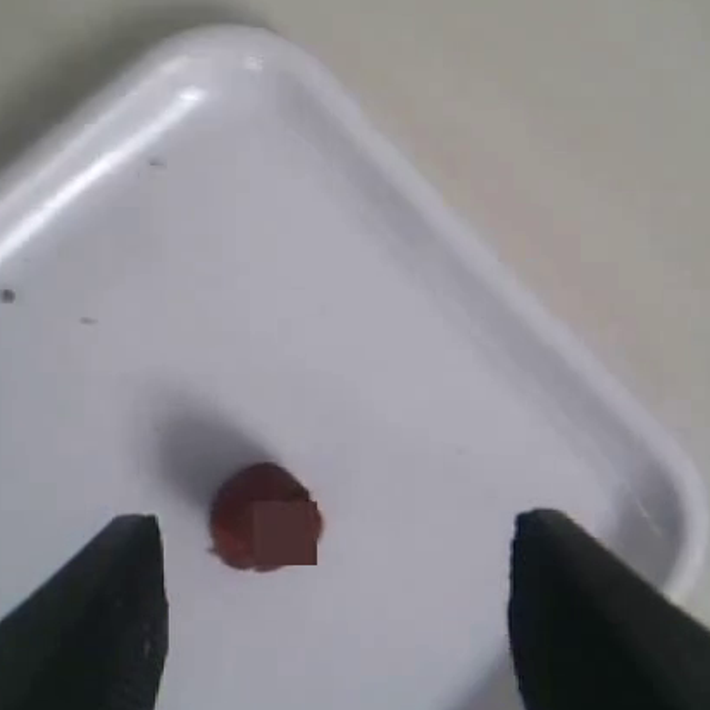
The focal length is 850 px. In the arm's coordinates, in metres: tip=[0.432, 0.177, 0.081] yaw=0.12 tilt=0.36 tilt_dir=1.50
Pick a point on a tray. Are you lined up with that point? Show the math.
Tray: pixel (212, 281)
Going straight down, the gripper lands at: (304, 473)
Error right in the image ≈ -0.025 m
Error up in the image ≈ 0.047 m
Image right, in the arm's axes = (cos(yaw), sin(yaw)) = (cos(0.12), sin(0.12)) = (0.993, 0.120)
Image up, in the arm's axes = (-sin(yaw), cos(yaw)) = (-0.120, 0.993)
Move = error right × image right + error up × image up = -0.025 × (0.993, 0.120) + 0.047 × (-0.120, 0.993) = (-0.030, 0.044) m
Goal = tip + move = (0.432, 0.177) + (-0.030, 0.044) = (0.402, 0.221) m
Length of the move = √((-0.030)² + 0.044²) = 0.053 m
Lined up (within 0.02 m)? 0.053 ≥ 0.02, so no
